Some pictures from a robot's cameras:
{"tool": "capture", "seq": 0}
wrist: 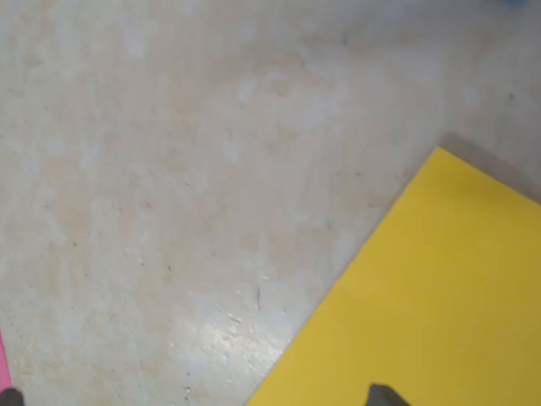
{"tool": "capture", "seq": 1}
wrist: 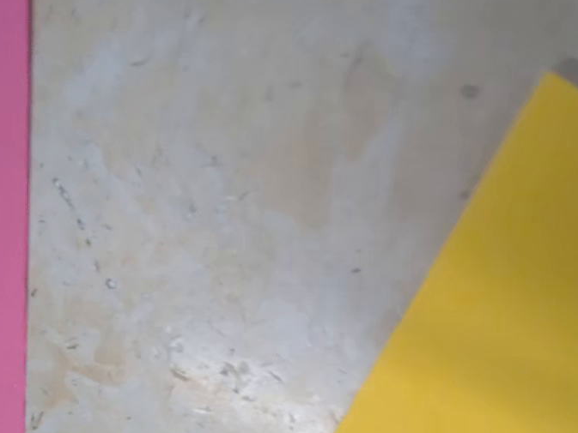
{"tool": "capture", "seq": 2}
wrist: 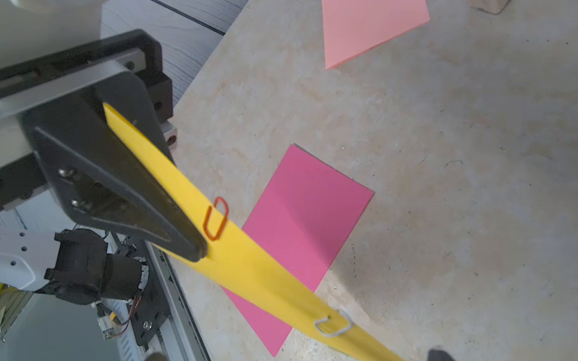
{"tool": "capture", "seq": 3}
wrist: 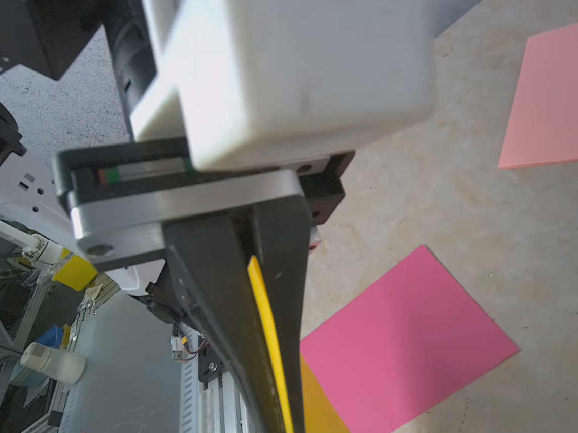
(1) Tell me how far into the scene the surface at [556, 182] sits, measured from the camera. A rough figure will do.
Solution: 35 centimeters from the camera.
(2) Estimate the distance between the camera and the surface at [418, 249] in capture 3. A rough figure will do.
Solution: 40 centimeters from the camera.
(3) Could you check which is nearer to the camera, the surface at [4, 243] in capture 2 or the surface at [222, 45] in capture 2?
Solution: Should be the surface at [4, 243] in capture 2.
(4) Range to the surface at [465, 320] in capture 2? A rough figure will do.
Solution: It's 28 centimeters away.
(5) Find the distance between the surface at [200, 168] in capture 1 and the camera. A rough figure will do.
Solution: About 16 centimeters.
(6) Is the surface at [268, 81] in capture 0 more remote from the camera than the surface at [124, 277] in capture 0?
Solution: no
